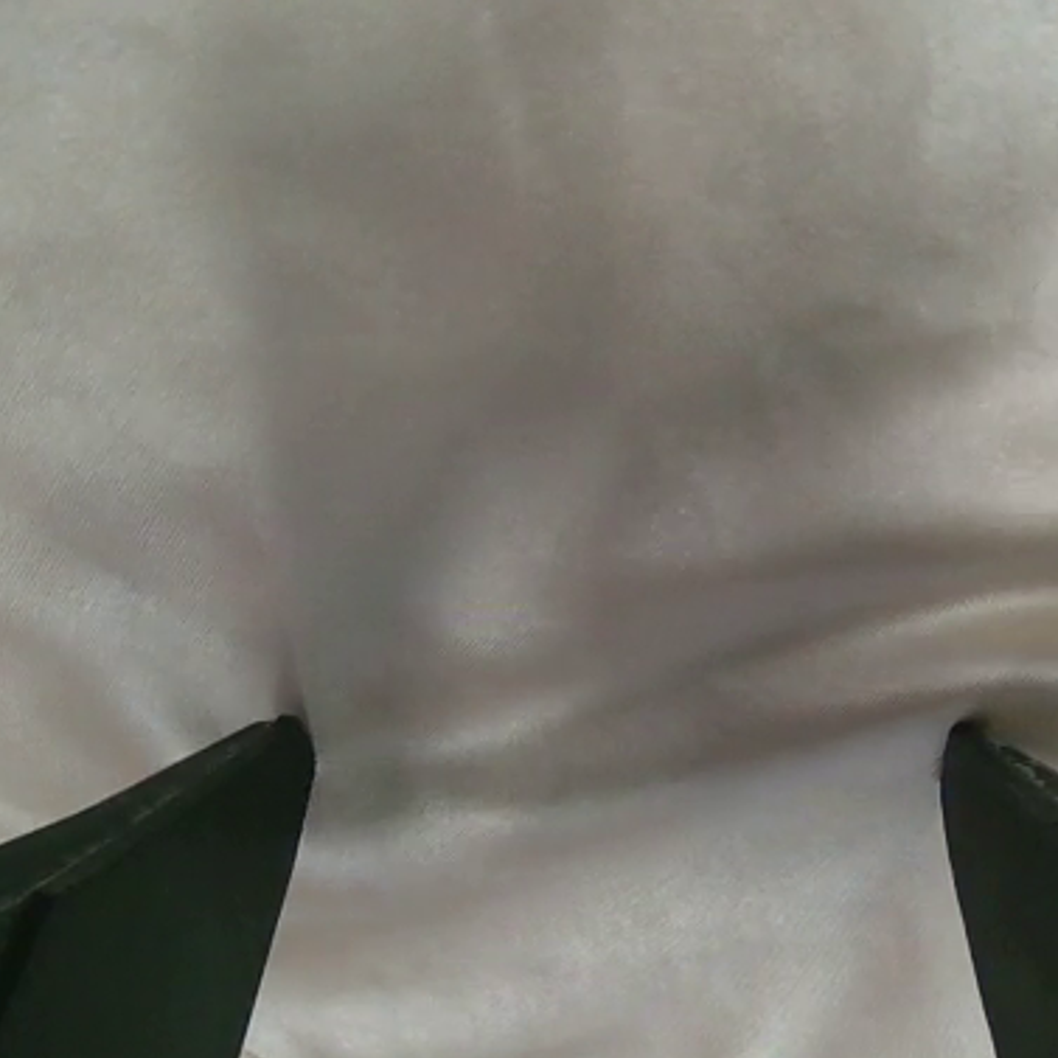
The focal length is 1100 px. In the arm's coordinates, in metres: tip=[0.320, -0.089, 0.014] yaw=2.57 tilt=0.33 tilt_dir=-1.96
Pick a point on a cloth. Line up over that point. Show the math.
Cloth: at (641, 349)
Spot straight below the gripper: (620, 742)
Error right in the picture ≈ 0.003 m
Error up in the picture ≈ 0.055 m
Picture right, in the arm's axes = (cos(yaw), sin(yaw)) = (cos(2.57), sin(2.57)) = (-0.841, 0.541)
Picture up, in the arm's axes = (-sin(yaw), cos(yaw)) = (-0.541, -0.841)
Move = error right × picture right + error up × picture up = 0.003 × (-0.841, 0.541) + 0.055 × (-0.541, -0.841) = (-0.032, -0.045) m
Target = tip + move = (0.320, -0.089) + (-0.032, -0.045) = (0.288, -0.134) m
Length of the move = √((-0.032)² + (-0.045)²) = 0.055 m
Lined up to begin with (within 0.02 m)? 0.055 ≥ 0.02, so no
